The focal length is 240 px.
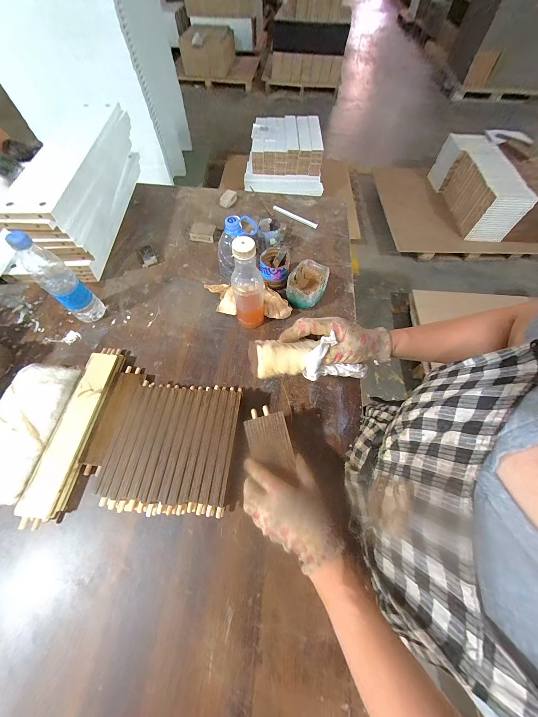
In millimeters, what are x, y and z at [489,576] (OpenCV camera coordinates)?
(145, 144, 161)

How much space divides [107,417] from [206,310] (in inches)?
12.10

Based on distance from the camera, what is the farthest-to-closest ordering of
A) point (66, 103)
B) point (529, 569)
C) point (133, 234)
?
point (66, 103) → point (133, 234) → point (529, 569)

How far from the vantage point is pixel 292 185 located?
1633mm

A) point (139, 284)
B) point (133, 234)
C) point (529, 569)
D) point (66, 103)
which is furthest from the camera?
point (66, 103)

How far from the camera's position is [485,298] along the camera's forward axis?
1402 millimetres

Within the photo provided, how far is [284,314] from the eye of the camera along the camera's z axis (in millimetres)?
570

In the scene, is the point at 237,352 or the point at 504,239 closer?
the point at 237,352

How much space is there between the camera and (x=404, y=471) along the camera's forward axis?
24.2cm

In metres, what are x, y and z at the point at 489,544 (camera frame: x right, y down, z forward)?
(0.148, 0.126, 0.165)

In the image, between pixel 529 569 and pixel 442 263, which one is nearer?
pixel 529 569

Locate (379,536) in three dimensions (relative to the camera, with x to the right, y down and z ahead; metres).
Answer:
(0.106, 0.171, 0.235)

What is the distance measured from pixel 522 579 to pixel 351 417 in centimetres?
33.6

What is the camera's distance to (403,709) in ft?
0.73

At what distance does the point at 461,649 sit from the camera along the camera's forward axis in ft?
0.50

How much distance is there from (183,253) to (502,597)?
2.626ft

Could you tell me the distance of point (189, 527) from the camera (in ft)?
1.30

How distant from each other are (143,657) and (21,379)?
18.76 inches

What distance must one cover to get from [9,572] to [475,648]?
0.58 metres

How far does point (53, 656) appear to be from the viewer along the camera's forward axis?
0.33m

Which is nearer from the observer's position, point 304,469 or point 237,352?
point 304,469

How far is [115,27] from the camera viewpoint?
111.4 centimetres

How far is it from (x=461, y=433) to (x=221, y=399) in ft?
1.09
